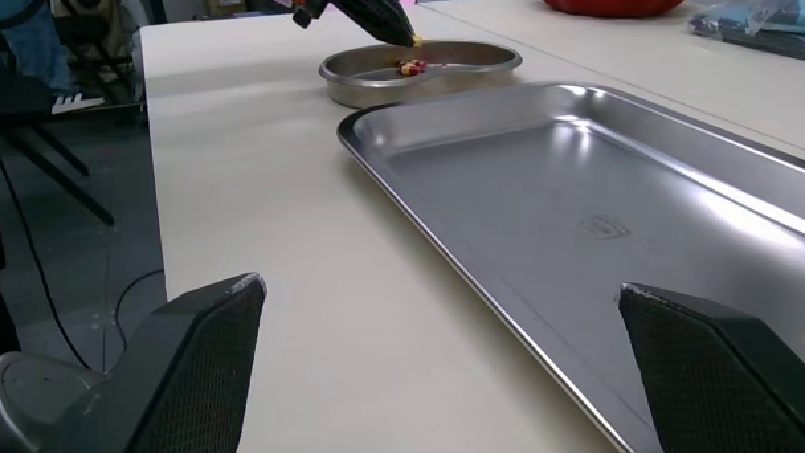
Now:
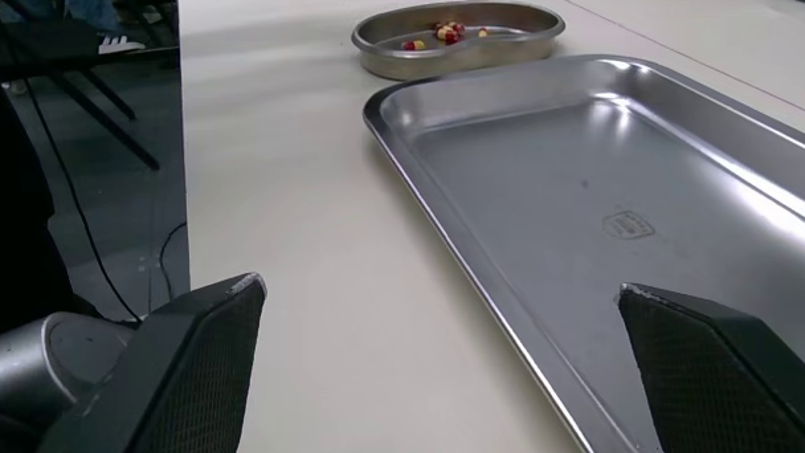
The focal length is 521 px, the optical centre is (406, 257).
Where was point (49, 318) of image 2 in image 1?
[2, 357]
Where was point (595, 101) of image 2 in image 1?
[556, 123]
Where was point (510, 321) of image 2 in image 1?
[503, 308]
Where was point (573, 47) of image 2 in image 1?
[531, 78]
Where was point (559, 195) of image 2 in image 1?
[533, 203]
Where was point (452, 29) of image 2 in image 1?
[415, 65]
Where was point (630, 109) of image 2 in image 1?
[590, 129]
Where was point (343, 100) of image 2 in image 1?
[314, 128]
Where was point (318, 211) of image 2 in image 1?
[297, 226]
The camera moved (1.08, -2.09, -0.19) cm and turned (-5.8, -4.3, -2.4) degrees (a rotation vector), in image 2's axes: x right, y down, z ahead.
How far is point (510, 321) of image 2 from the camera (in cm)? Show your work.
In image 1: (503, 308)
Lens distortion: small
Without the rotation = (503, 308) rotated by (5.8, 4.3, 2.4) degrees = (542, 260)
Disparity in y = 260 - 321 = -61 px
Pixels from centre = 260 - 257 = 3 px
Depth = (focal length * move down - pixels from centre * move ahead) / disparity = (521 * (-2.09) - 3 * (-0.19)) / (-61) = (-1088.89 - (-0.57)) / (-61) = -1088.32 / (-61) = 17.8 cm
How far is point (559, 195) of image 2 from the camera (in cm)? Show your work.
In image 1: (533, 203)
Lens distortion: small
Without the rotation = (533, 203) rotated by (5.8, 4.3, 2.4) degrees = (581, 154)
Disparity in y = 154 - 195 = -41 px
Pixels from centre = 154 - 257 = -103 px
Depth = (focal length * move down - pixels from centre * move ahead) / disparity = (521 * (-2.09) - (-103) * (-0.19)) / (-41) = (-1088.89 - 19.57) / (-41) = -1108.46 / (-41) = 27.0 cm
